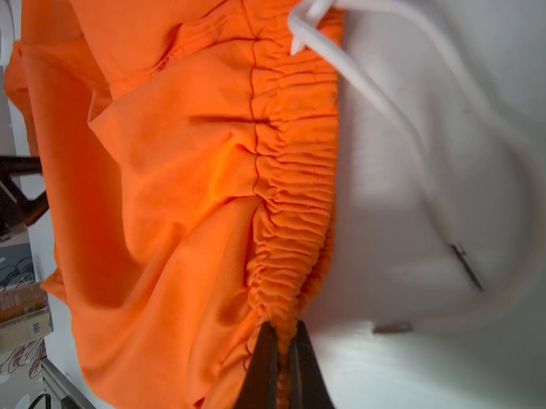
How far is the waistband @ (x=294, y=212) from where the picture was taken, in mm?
100 millimeters
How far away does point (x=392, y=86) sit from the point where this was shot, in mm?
87 millimeters
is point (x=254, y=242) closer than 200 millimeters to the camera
yes
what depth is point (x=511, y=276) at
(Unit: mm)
74 millimeters
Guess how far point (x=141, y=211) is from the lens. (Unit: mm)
158 millimeters
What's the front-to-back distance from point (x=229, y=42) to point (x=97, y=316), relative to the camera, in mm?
71 millimeters
